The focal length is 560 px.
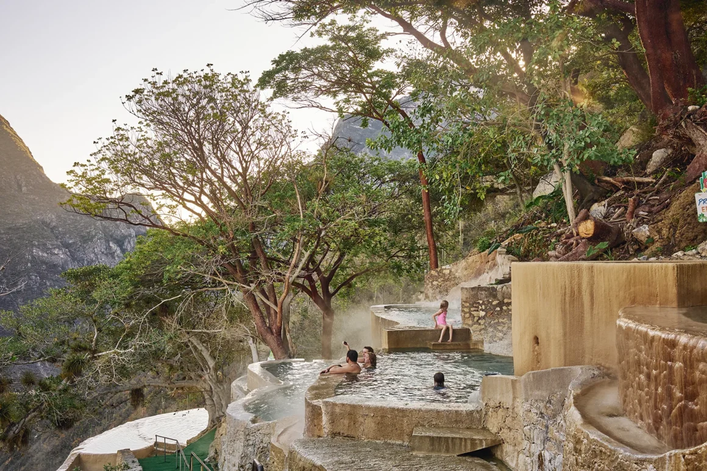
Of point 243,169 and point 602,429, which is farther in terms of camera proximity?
point 243,169

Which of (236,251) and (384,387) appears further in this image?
(236,251)

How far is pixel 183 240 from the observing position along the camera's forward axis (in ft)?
59.3

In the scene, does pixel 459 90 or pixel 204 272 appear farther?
pixel 204 272

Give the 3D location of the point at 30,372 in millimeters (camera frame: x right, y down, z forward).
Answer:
(-11502, 4889, 20031)

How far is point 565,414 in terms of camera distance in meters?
4.68

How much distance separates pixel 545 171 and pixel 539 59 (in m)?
9.11

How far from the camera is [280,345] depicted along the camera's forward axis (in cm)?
1731

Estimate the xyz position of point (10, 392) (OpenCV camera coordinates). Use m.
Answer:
(-11.77, 5.38, 19.30)

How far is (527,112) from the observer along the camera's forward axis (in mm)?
13117

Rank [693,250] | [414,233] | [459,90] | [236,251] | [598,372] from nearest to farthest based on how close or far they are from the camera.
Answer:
[598,372], [693,250], [459,90], [236,251], [414,233]

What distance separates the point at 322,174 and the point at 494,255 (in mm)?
6303

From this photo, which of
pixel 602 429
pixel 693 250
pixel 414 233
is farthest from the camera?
pixel 414 233

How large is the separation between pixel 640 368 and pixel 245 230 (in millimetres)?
14195

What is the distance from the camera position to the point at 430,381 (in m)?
7.98

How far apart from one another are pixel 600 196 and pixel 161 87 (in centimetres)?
1225

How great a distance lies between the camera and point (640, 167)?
1399 centimetres

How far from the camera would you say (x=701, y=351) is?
3195mm

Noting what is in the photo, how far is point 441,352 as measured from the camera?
10594 millimetres

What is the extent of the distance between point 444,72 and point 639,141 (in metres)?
5.97

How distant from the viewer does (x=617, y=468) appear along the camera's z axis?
351 centimetres

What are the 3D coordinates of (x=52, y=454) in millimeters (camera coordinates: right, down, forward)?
(-17727, 12913, 33188)

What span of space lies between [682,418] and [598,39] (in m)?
12.6
